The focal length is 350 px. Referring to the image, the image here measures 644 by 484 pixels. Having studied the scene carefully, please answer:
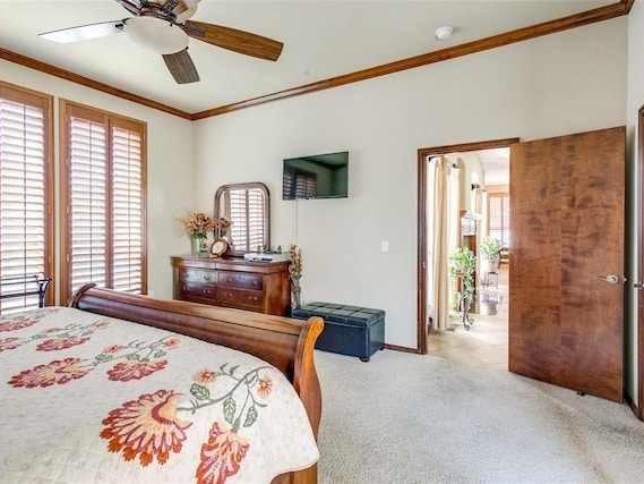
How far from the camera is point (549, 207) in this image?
2.79 m

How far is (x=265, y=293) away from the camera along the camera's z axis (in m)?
3.90

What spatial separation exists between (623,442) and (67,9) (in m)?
4.79

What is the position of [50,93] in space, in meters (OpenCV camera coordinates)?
(-2.81, -1.54, 3.57)

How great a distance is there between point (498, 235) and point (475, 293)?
565 centimetres

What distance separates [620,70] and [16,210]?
536cm

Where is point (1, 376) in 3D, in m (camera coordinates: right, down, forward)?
(-1.13, 0.48, 1.21)

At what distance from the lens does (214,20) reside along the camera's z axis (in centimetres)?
283

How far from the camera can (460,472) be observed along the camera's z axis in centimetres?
181

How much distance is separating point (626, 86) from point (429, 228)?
85.9 inches

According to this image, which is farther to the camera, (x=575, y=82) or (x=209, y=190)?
(x=209, y=190)

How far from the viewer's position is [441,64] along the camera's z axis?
3399mm

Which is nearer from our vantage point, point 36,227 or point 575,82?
point 575,82

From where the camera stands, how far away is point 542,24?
291 cm

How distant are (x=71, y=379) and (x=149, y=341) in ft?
1.25

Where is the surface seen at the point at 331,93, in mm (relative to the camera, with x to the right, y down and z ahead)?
(103, -1701, 4000)

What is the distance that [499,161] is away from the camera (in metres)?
6.86

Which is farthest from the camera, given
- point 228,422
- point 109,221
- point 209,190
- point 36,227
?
point 209,190

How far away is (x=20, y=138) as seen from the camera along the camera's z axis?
3340 millimetres

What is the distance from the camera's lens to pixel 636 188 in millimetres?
2468

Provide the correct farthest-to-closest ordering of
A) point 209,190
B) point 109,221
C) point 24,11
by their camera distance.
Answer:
point 209,190, point 109,221, point 24,11

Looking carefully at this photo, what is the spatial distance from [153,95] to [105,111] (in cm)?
61

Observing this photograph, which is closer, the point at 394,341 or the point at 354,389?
the point at 354,389
